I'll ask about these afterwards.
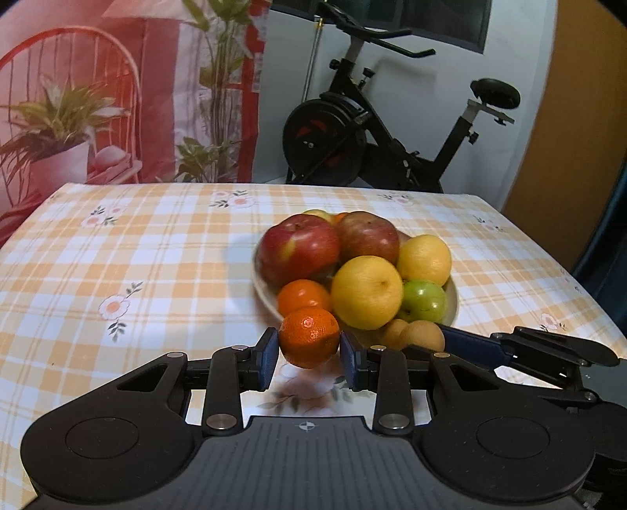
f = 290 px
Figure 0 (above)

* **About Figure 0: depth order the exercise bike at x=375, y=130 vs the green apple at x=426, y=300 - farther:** the exercise bike
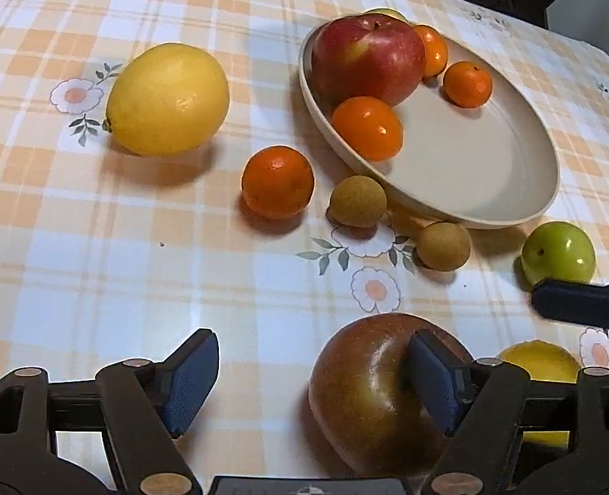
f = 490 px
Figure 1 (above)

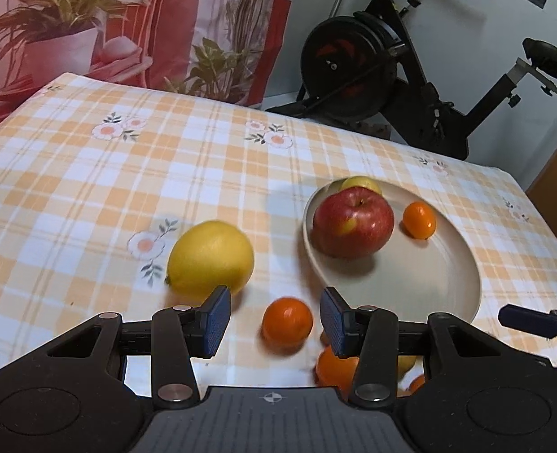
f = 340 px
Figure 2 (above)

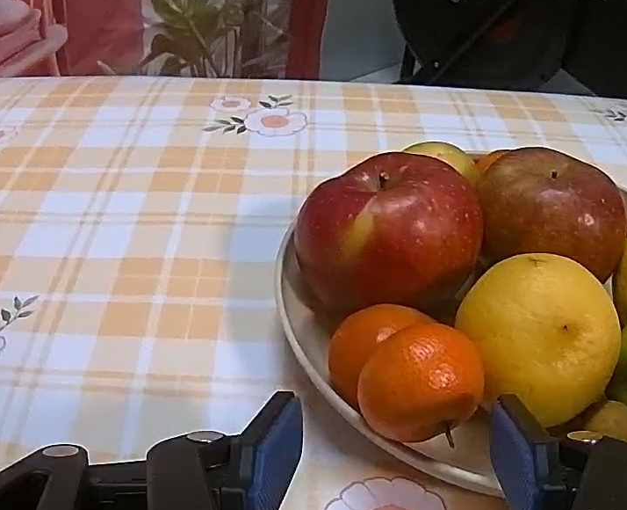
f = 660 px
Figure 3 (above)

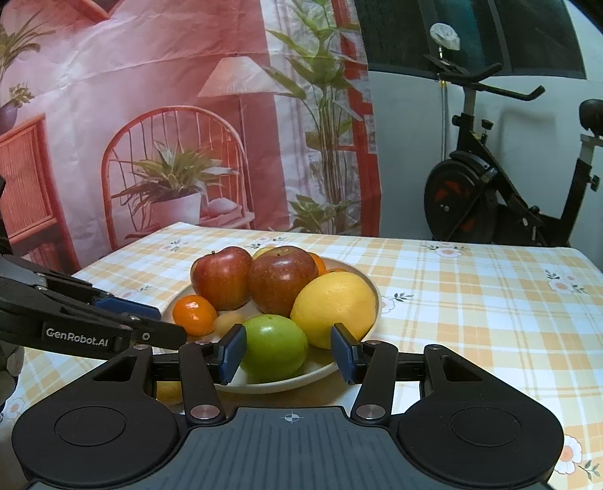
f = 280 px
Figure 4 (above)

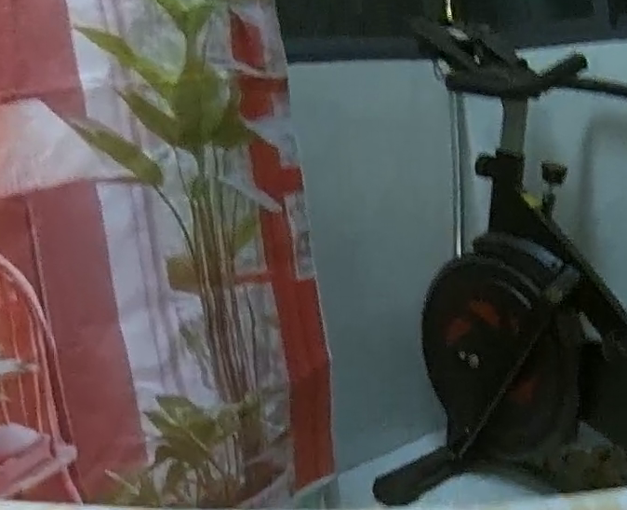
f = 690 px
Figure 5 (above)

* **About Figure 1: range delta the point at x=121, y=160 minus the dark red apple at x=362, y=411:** 91 millimeters
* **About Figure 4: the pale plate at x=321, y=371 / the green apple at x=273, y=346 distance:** 33 millimeters
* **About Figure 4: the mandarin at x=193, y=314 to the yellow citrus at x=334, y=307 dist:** 124 millimeters
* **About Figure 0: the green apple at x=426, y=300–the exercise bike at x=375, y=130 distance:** 1155 millimeters
